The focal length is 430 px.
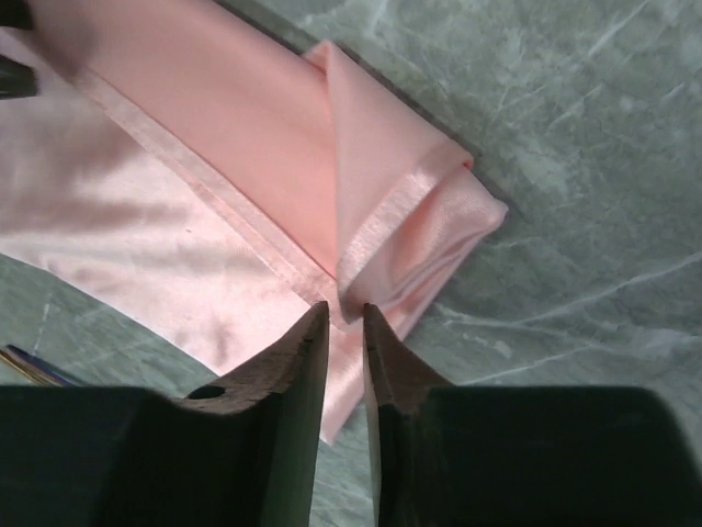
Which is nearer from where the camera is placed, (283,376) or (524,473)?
(524,473)

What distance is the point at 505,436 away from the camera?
0.03 m

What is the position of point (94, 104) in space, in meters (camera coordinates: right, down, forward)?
(-0.111, -0.066, 0.180)

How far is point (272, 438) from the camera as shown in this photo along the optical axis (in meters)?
0.06

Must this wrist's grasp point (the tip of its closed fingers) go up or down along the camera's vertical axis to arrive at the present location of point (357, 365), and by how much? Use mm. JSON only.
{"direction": "down", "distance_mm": 28}

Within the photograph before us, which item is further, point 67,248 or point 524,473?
point 67,248

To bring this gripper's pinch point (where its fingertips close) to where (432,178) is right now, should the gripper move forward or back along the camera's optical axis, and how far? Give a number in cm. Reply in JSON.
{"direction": "back", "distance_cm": 2.2}

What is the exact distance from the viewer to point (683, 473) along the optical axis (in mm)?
29

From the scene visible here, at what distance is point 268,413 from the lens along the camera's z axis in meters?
0.06

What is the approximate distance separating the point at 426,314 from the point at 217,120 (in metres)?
0.11

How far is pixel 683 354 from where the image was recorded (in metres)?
0.15

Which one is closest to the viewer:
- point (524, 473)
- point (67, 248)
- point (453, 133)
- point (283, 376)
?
point (524, 473)

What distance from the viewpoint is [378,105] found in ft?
0.44

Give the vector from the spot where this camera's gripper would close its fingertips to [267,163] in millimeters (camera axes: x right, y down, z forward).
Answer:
(-29, -55, 13)

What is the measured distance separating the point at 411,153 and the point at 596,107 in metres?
0.06

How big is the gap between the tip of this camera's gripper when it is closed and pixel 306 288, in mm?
30

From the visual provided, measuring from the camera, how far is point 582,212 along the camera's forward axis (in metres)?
0.14

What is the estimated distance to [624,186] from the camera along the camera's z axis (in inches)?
5.39

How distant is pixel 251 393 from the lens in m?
0.07

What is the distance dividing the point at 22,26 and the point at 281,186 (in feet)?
0.41

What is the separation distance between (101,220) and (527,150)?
0.621ft

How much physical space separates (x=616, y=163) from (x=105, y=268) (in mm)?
229

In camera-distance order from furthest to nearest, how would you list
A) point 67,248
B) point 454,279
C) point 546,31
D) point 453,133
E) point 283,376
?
1. point 67,248
2. point 454,279
3. point 453,133
4. point 546,31
5. point 283,376

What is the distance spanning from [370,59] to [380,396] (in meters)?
0.12

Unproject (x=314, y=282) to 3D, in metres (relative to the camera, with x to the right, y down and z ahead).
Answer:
(-0.018, 0.009, 0.172)

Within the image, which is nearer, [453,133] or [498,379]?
[453,133]

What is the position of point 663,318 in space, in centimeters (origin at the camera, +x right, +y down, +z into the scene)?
(10.8, 2.1, 15.2)
